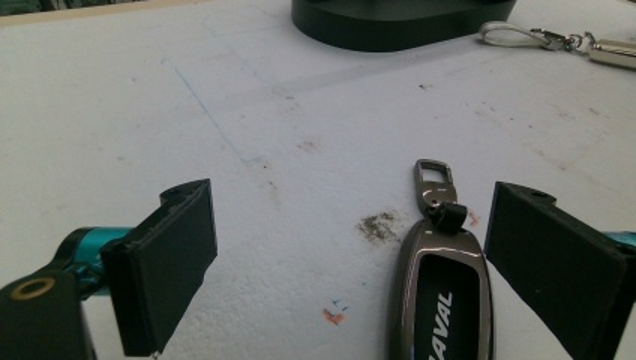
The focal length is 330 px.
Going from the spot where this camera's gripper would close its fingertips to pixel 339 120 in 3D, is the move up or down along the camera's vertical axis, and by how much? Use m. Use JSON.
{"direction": "up", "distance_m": 0.051}

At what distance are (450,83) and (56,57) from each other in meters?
0.33

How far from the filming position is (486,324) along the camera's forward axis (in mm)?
129

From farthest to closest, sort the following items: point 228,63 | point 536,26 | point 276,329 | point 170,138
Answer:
1. point 536,26
2. point 228,63
3. point 170,138
4. point 276,329

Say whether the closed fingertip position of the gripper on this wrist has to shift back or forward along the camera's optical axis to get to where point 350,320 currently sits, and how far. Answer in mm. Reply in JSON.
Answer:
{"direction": "forward", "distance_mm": 27}

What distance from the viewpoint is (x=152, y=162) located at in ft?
0.64

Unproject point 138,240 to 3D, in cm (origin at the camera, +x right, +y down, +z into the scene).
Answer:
(-3.4, 1.2, 6.2)

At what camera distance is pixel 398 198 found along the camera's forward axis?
190 mm

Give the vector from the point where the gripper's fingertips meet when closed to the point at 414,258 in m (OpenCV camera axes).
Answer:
(0.033, 0.027, 0.030)

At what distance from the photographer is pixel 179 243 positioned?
2.91 inches

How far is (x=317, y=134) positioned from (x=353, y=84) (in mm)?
74

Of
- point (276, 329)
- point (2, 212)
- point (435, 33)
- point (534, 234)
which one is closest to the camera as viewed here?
point (534, 234)

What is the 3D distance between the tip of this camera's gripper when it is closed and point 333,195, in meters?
0.07

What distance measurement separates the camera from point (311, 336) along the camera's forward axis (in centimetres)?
13.5

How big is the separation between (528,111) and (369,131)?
0.470 feet

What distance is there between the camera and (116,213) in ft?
0.55

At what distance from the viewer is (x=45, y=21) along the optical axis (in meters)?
0.30

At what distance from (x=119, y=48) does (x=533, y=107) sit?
36.0 centimetres

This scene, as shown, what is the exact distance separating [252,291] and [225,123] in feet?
0.41

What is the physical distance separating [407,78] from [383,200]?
0.15 metres

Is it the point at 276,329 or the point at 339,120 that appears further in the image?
the point at 339,120

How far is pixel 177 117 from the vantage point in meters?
0.23

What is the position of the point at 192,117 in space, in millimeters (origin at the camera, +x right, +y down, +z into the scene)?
(-87, -43, 226)

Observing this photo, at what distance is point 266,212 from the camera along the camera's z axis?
0.18 m

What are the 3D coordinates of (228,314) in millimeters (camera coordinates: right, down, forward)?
(-38, 57, 138)

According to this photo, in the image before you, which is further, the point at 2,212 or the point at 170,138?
the point at 170,138
